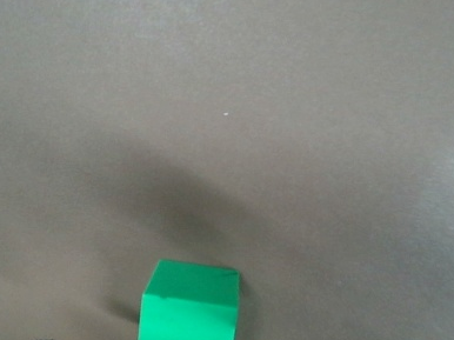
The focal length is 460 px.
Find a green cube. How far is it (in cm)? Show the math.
Position in the image: (187, 325)
Edges: (138, 316), (235, 331)
Apparent size = √((235 - 138)² + (331 - 316)²) = 98 px
Real size ≈ 3.2 cm
Depth = focal length × real size / apparent size = 460 × 3.2 / 98 = 15.0 cm
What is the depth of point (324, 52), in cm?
16.3
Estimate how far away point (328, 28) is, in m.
0.16
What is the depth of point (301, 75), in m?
0.17
